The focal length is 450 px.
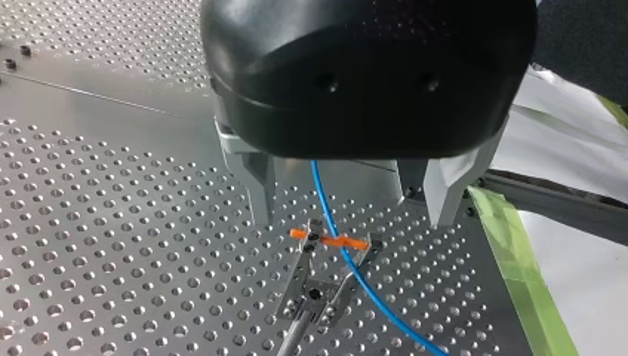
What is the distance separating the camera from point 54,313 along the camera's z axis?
297 millimetres

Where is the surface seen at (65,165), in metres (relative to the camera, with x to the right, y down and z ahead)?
(-0.214, -0.022, 0.381)

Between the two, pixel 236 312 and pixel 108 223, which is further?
pixel 108 223

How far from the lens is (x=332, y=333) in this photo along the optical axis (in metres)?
0.340

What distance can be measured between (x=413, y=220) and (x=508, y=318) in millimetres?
126

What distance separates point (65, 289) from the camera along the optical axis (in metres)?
0.310

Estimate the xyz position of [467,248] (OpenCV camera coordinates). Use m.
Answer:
(0.150, 0.057, 0.456)

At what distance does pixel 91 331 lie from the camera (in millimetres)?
290

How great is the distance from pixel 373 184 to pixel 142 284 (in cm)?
25.8

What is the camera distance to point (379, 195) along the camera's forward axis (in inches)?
18.80

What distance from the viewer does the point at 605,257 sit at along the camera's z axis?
0.517 m

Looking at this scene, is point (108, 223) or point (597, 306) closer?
point (108, 223)

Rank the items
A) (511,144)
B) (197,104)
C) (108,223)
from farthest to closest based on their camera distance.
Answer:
(511,144) → (197,104) → (108,223)

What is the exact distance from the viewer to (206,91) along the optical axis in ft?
1.711

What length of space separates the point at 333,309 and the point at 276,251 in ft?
0.573

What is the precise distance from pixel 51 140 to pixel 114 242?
0.129 meters

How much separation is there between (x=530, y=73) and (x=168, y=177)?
2.772 feet

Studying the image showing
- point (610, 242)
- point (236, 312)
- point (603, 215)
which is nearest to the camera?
point (236, 312)

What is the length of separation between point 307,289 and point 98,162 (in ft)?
0.896

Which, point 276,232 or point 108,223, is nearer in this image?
point 108,223

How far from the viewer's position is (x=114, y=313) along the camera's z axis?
30.2 centimetres

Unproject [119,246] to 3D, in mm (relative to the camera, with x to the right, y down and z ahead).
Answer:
(-152, 42, 344)

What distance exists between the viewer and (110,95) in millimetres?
464
